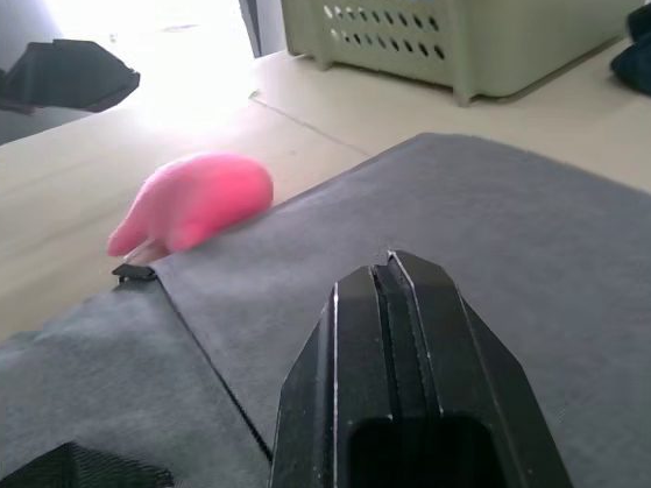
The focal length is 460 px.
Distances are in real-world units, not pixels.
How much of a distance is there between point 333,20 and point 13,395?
468mm

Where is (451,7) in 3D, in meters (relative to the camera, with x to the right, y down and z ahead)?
(0.103, -0.193, 0.365)

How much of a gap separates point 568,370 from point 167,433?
13.5 cm

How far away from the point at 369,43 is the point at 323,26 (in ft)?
0.271

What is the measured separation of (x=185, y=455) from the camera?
0.153 m

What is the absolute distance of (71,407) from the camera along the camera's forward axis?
0.185 m

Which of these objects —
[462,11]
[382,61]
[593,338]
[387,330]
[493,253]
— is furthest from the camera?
[382,61]

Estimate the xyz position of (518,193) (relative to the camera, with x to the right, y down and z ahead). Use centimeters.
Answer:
(9.7, -2.5, 22.6)

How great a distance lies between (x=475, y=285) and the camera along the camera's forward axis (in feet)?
0.586

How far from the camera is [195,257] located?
25.2 centimetres

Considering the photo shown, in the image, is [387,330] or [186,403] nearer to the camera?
[387,330]

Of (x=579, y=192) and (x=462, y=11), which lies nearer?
(x=579, y=192)

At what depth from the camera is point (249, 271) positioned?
22.7cm

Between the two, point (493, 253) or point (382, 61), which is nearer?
point (493, 253)

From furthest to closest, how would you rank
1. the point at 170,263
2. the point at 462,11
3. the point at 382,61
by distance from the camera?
the point at 382,61 > the point at 462,11 > the point at 170,263

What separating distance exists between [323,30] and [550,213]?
0.423m

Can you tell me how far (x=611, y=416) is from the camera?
0.126 meters

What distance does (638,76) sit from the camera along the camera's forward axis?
372 millimetres

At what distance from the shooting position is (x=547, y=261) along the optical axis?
0.182 meters

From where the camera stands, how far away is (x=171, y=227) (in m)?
0.271

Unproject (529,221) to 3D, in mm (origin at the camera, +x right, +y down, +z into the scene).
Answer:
(93, -10, 206)

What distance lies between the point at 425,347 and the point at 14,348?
231 mm
